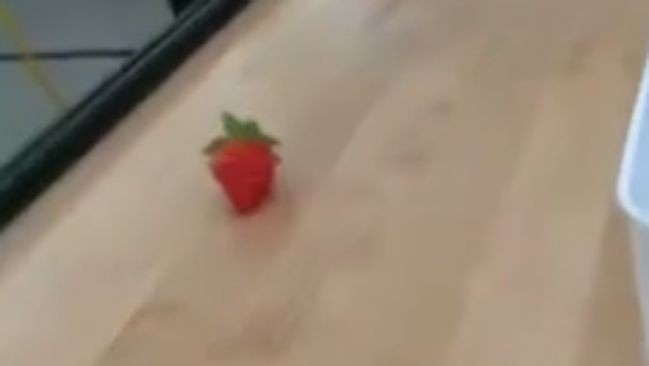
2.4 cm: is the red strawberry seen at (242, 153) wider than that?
Yes.

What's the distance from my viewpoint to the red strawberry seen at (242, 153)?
41.7 cm.

